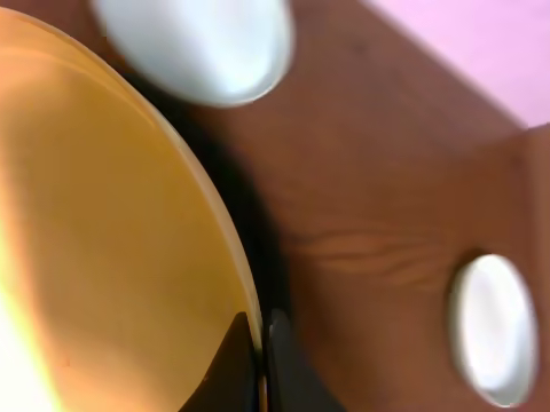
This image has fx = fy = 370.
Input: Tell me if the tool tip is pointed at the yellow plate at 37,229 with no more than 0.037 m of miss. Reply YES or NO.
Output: NO
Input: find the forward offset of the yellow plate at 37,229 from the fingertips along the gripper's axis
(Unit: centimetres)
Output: 5.1 cm
